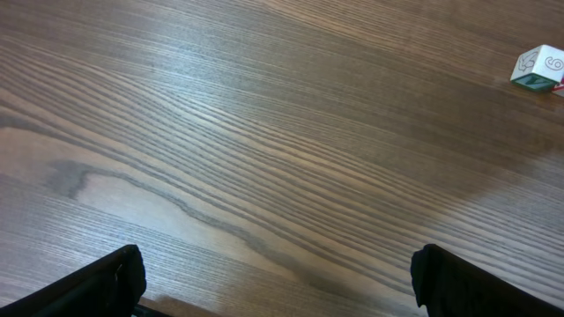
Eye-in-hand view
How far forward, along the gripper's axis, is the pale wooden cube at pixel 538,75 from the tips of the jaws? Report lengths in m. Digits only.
0.217
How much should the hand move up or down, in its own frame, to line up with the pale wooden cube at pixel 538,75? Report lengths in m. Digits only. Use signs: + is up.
0.024
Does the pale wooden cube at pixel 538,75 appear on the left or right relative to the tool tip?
right
